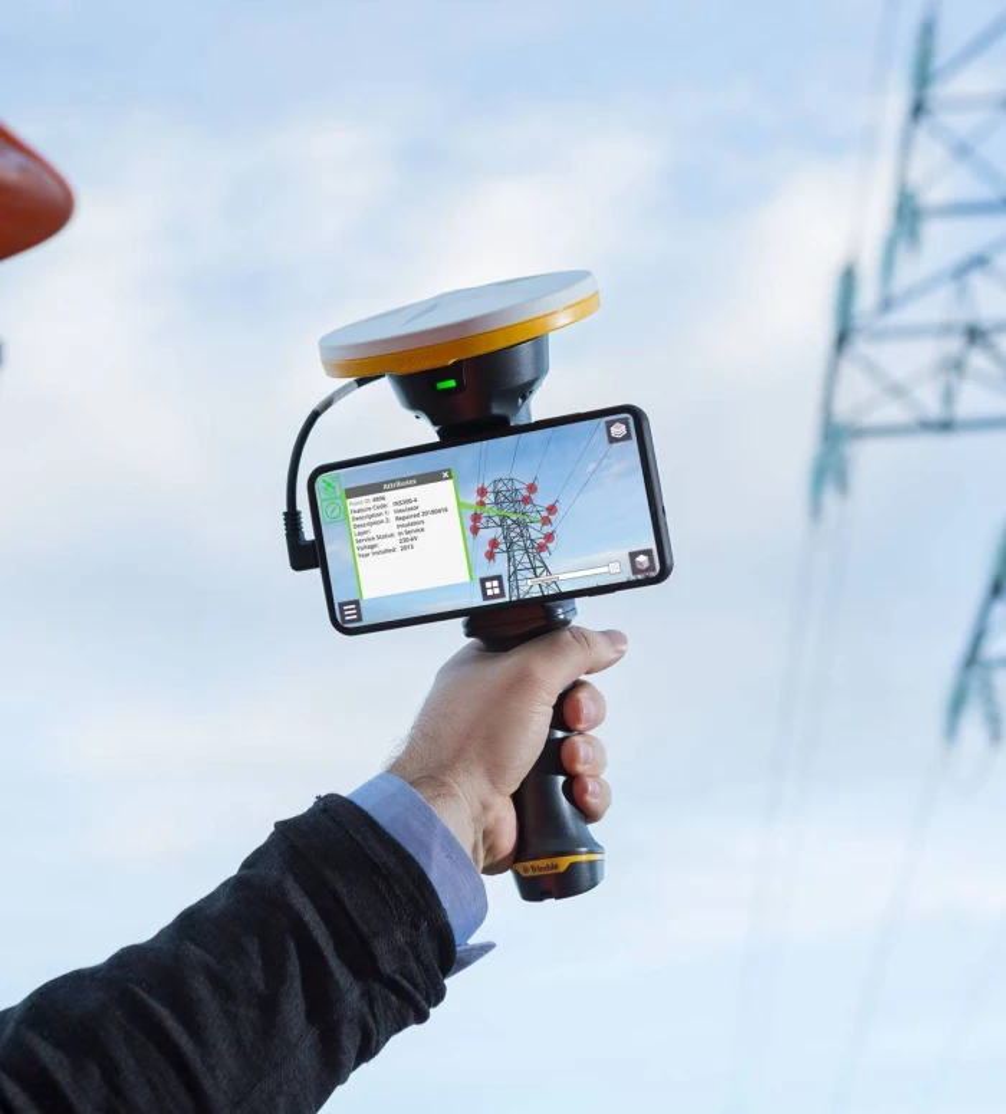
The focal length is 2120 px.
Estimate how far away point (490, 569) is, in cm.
100.9
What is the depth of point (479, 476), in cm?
100.2
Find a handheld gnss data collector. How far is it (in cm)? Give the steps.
Location: (486, 508)
Opposite edges: (443, 296), (564, 896)
Size in pixels = sqrt((564 - 443)^2 + (896 - 296)^2) = 612 px
True size ≈ 29.0 cm
Depth = focal length * true size / size in pixels = 2120 * 29.0 / 612 = 100.5 cm
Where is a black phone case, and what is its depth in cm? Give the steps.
Location: (489, 437)
Opposite edges: (319, 549), (658, 486)
Size in pixels = sqrt((658 - 319)^2 + (549 - 486)^2) = 345 px
True size ≈ 16.0 cm
Depth = focal length * true size / size in pixels = 2120 * 16.0 / 345 = 98.3 cm
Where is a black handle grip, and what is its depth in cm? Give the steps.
Location: (548, 781)
Opposite edges: (519, 608), (562, 896)
Size in pixels = sqrt((562 - 519)^2 + (896 - 608)^2) = 291 px
True size ≈ 14.0 cm
Depth = focal length * true size / size in pixels = 2120 * 14.0 / 291 = 102.0 cm
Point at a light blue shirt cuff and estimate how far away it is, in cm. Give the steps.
Location: (431, 855)
Opposite edges: (378, 774), (490, 949)
Size in pixels = sqrt((490 - 378)^2 + (949 - 774)^2) = 208 px
True size ≈ 8.8 cm
Depth = focal length * true size / size in pixels = 2120 * 8.8 / 208 = 89.7 cm
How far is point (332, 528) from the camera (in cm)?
102.2
